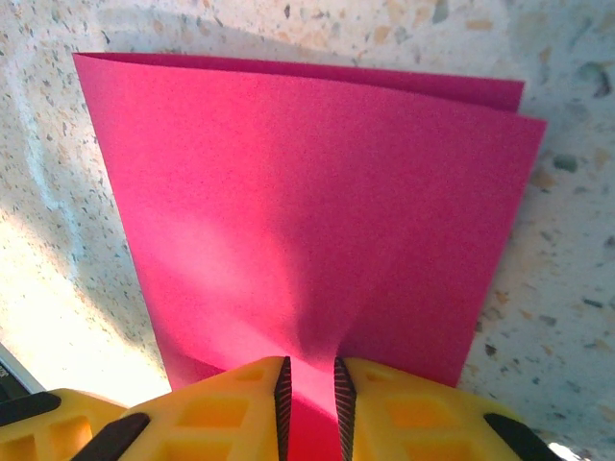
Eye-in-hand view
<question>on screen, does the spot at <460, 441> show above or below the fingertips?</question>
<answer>below</answer>
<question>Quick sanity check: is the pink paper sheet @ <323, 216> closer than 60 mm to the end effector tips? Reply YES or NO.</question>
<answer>YES</answer>
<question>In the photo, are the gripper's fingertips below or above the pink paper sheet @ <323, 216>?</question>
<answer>below</answer>
